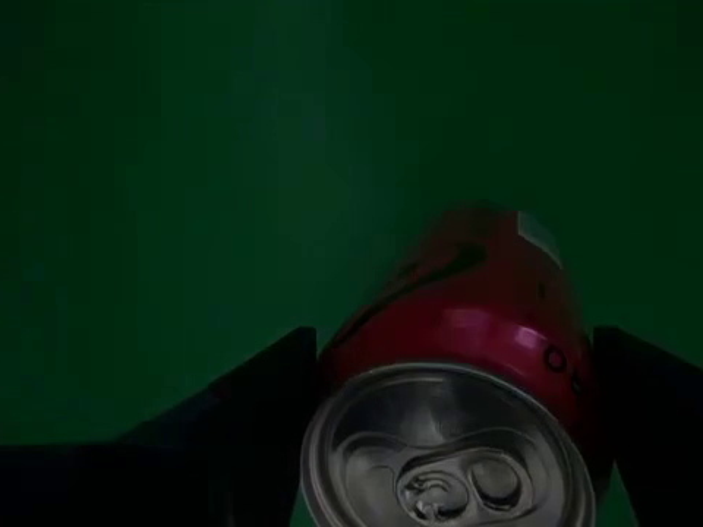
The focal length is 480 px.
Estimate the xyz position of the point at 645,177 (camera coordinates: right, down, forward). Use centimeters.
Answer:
(12.1, -3.5, 18.6)

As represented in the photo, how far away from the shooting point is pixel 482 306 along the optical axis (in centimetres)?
8.4

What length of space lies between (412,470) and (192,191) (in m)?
0.175

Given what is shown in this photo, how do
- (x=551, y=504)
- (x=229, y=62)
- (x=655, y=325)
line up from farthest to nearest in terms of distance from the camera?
(x=229, y=62)
(x=655, y=325)
(x=551, y=504)

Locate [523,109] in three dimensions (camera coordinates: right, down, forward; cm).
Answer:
(7.2, -6.5, 19.4)

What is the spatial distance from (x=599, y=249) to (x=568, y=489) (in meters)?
0.137

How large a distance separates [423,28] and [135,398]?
0.212m

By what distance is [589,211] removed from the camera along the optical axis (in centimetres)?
19.0

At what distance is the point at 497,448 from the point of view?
0.080m

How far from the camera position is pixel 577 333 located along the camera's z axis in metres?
0.097

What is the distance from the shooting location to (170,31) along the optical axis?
0.727ft

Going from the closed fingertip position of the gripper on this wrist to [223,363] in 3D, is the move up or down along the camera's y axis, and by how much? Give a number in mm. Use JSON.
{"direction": "down", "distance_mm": 27}

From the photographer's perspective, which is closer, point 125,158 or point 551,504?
point 551,504

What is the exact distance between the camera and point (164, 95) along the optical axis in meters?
0.223

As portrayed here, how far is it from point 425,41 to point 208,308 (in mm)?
151

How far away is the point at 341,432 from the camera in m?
0.085

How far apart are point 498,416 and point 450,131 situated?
148mm

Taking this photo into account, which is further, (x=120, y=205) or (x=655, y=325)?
(x=120, y=205)

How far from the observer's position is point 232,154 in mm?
219

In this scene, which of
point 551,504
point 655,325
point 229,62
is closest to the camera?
point 551,504

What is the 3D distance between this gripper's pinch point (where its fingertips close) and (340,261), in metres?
0.109

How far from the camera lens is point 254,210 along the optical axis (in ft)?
0.714

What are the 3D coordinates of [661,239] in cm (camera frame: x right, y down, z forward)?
(12.8, -1.0, 18.5)

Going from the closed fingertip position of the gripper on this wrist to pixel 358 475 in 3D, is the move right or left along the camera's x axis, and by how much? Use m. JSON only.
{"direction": "left", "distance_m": 0.020}

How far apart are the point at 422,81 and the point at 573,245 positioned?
94 millimetres

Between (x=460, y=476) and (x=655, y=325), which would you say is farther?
(x=655, y=325)

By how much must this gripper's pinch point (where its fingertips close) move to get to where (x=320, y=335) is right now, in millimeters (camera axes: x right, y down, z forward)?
(-35, 13, 106)
